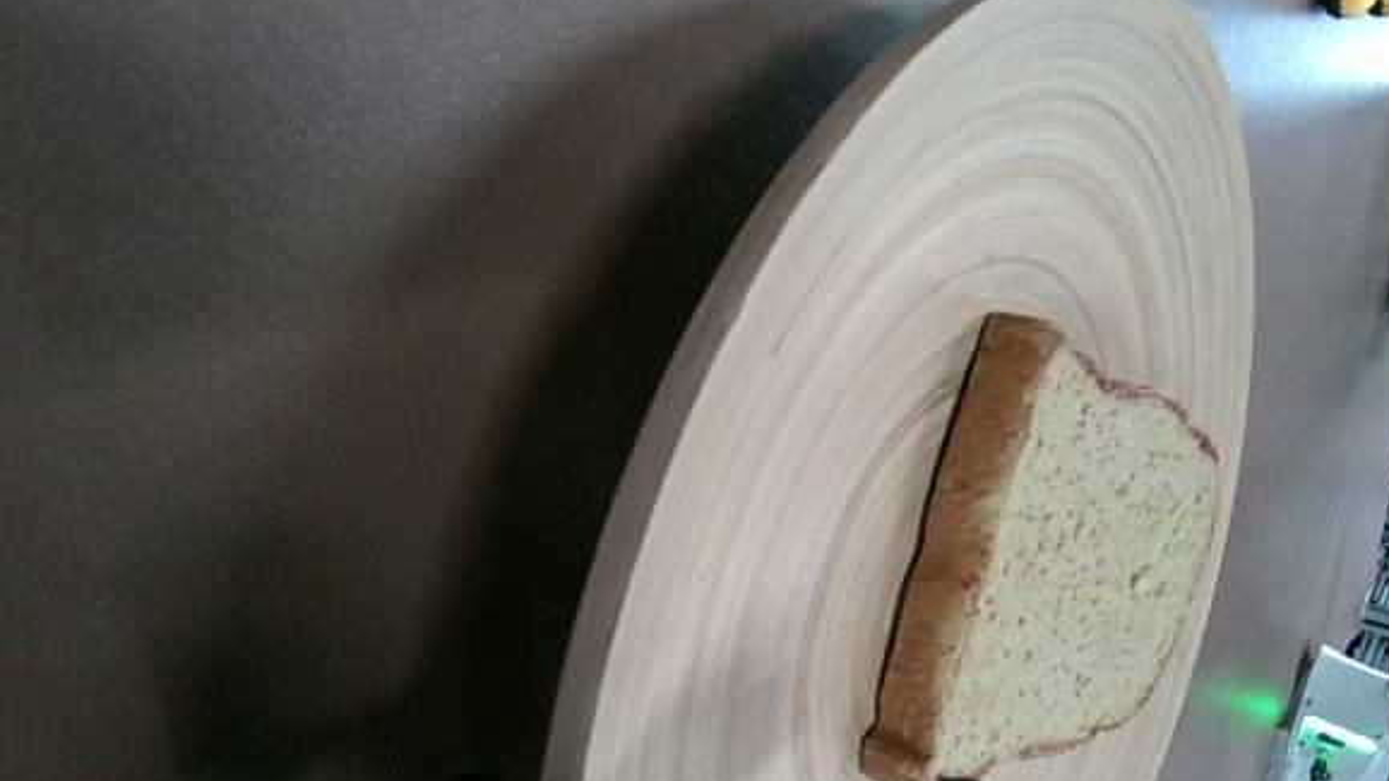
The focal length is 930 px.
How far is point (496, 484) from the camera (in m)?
0.15
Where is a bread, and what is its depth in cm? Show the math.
Pixel: (1070, 515)
Edge pixels: (997, 763), (1111, 381)
Span in pixels = sqrt((1111 - 997)**2 + (763 - 381)**2) = 399 px
Real span ~ 10.6 cm
Depth = focal length * real span / span in pixels = 930 * 10.6 / 399 = 24.7 cm
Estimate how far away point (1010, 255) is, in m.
0.22
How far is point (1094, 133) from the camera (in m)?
0.21
